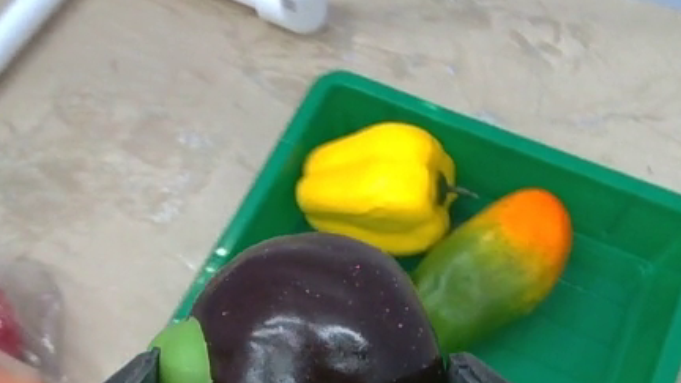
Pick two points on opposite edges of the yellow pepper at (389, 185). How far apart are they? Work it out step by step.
True span: about 8.8 cm
Edges: (308, 159), (449, 205)
Span in the image = sqrt((449 - 308)^2 + (205 - 159)^2) = 148 px
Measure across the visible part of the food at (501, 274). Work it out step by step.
True span: about 5.8 cm
Edges: (470, 221), (524, 314)
Span in the image = sqrt((524 - 470)^2 + (314 - 221)^2) = 108 px
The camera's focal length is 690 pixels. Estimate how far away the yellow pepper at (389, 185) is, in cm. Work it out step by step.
Distance = focal length * true span / span in the image = 690 * 8.8 / 148 = 41.0 cm
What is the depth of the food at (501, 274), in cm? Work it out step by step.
Distance = focal length * true span / span in the image = 690 * 5.8 / 108 = 37.1 cm
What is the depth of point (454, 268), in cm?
37.3
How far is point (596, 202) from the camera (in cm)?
39.5
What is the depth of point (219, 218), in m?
0.46
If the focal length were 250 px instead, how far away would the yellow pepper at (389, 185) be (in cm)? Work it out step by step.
Distance = focal length * true span / span in the image = 250 * 8.8 / 148 = 14.9 cm
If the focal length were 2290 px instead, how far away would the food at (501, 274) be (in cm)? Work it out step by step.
Distance = focal length * true span / span in the image = 2290 * 5.8 / 108 = 123.0 cm
